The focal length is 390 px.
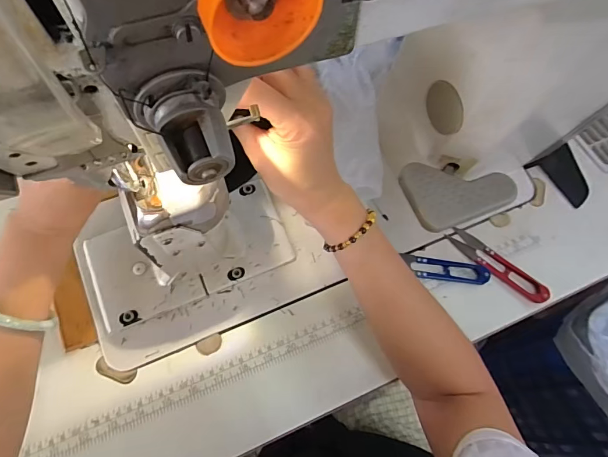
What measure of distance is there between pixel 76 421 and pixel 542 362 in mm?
647

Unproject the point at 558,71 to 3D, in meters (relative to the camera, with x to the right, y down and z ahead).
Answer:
(0.172, -0.106, 0.266)

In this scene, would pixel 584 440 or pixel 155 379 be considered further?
pixel 584 440

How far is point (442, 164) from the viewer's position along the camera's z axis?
0.392m

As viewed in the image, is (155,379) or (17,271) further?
(155,379)

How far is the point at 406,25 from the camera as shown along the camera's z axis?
0.149m

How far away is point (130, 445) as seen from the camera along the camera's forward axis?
0.354 m

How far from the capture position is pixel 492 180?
375 mm

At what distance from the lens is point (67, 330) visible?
38.4cm

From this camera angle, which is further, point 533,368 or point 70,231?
point 533,368

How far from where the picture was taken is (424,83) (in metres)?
0.355

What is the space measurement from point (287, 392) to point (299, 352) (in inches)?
1.51

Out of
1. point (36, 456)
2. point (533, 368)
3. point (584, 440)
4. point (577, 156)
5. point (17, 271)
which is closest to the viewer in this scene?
point (17, 271)

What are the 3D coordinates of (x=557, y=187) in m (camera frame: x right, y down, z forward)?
(0.305, -0.050, 0.475)

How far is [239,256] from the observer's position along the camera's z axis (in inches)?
16.32

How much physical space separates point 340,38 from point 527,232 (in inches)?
15.86

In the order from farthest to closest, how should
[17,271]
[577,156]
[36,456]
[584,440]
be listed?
[584,440], [577,156], [36,456], [17,271]

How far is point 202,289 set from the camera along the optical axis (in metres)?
0.403

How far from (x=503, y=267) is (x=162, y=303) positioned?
1.196 feet

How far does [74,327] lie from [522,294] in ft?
1.494

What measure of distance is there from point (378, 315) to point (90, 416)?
279 millimetres

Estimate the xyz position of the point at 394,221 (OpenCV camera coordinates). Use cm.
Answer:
(10.4, -0.8, 45.1)

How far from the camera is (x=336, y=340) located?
398 millimetres
